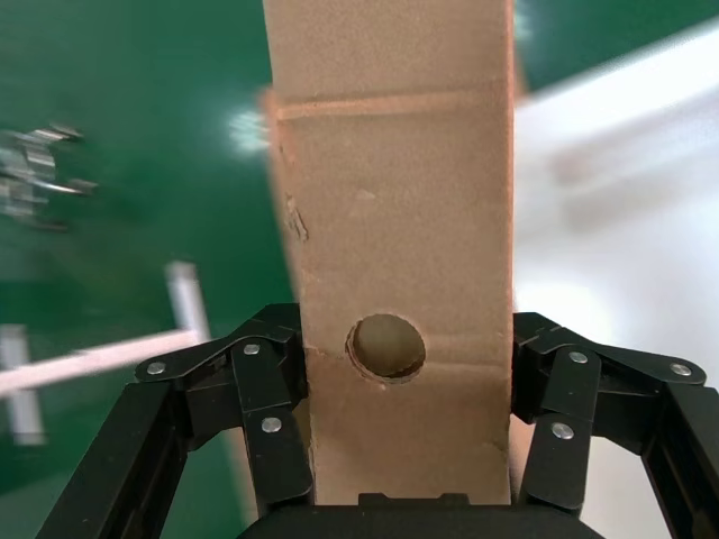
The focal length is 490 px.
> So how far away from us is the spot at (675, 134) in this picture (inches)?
Maybe 20.4 inches.
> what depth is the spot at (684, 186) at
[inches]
Somewhere near 20.3 inches.
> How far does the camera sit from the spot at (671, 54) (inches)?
20.4 inches, roughly.
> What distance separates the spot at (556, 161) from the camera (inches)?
The spot at (556, 161) sits about 22.1 inches away.
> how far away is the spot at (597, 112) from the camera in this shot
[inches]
The spot at (597, 112) sits about 21.4 inches away.
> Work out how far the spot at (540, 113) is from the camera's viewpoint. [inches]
It's 22.2 inches away.
